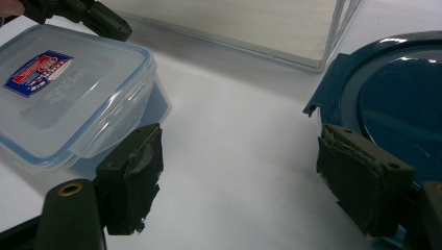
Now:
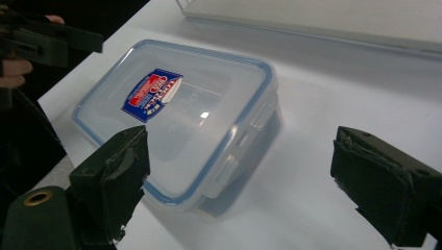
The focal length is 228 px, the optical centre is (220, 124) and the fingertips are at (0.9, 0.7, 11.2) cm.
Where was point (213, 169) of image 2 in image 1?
[86, 132]
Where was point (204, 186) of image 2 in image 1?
[77, 147]
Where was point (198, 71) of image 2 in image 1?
[88, 54]
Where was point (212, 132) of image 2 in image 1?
[90, 104]
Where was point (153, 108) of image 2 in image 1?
[38, 85]
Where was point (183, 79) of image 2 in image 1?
[73, 60]
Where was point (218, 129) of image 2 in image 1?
[96, 101]
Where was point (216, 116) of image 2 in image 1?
[96, 90]
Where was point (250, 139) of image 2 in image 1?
[125, 109]
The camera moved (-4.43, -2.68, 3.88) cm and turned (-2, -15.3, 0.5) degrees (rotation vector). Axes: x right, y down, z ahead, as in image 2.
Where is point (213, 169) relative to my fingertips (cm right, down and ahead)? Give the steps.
Match in image 1: (86, 132)
Lens distortion: small
With the camera's turn undone = (86, 132) rotated by (2, 15.3, -0.5) degrees = (158, 124)
Parallax in x = 158 - 213 = -55 px
Pixels from centre = 158 - 220 = -62 px
Depth = (focal length * move right - pixels from centre * move ahead) / parallax = (228 * (-4.43) - (-62) * 3.88) / (-55) = (-1010.04 - (-240.56)) / (-55) = -769.48 / (-55) = 14.0 cm
Right of the camera = (x - centre x) * depth / focal length = (213 - 220) * 14.0 / 228 = -0.4 cm
Down from the camera = (y - centre y) * depth / focal length = (169 - 124) * 14.0 / 228 = 2.8 cm
Offset = (right, down, depth) - fingertips = (-0.4, 2.8, 14.0) - (0.9, 0.7, 11.2) = (-1.3, 2.1, 2.8) cm
Between the fingers? no
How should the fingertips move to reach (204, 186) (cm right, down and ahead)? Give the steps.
Match in image 1: (77, 147)
Lens distortion: small
With the camera's turn undone = (77, 147) rotated by (2, 15.3, -0.5) degrees = (152, 138)
Parallax in x = 152 - 204 = -52 px
Pixels from centre = 152 - 220 = -68 px
Depth = (focal length * move right - pixels from centre * move ahead) / parallax = (228 * (-4.43) - (-68) * 3.88) / (-52) = (-1010.04 - (-263.84)) / (-52) = -746.2 / (-52) = 14.4 cm
Right of the camera = (x - centre x) * depth / focal length = (204 - 220) * 14.4 / 228 = -1.0 cm
Down from the camera = (y - centre y) * depth / focal length = (186 - 124) * 14.4 / 228 = 3.9 cm
Offset = (right, down, depth) - fingertips = (-1.0, 3.9, 14.4) - (0.9, 0.7, 11.2) = (-1.9, 3.2, 3.2) cm
Between the fingers? no
